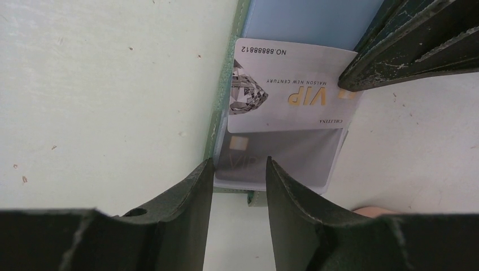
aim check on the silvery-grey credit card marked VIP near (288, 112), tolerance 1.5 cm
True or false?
False.
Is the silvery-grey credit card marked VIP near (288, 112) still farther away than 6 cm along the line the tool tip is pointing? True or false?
False.
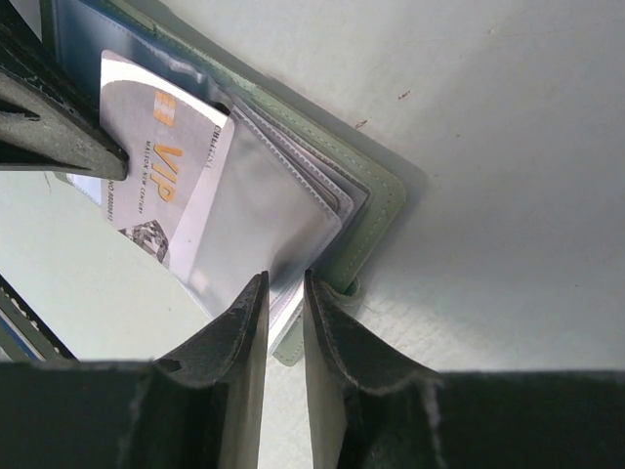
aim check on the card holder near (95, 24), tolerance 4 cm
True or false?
False.
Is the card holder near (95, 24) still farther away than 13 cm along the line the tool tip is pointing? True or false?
False.
